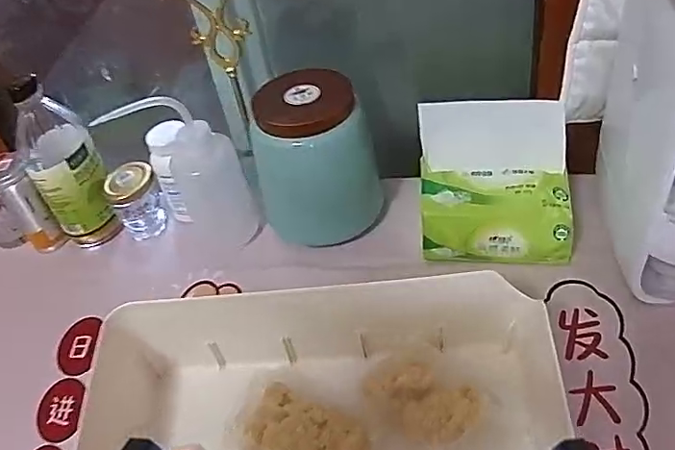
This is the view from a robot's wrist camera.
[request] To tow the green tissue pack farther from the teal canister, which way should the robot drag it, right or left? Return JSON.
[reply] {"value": "right"}
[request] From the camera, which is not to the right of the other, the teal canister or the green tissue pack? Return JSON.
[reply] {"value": "the teal canister"}
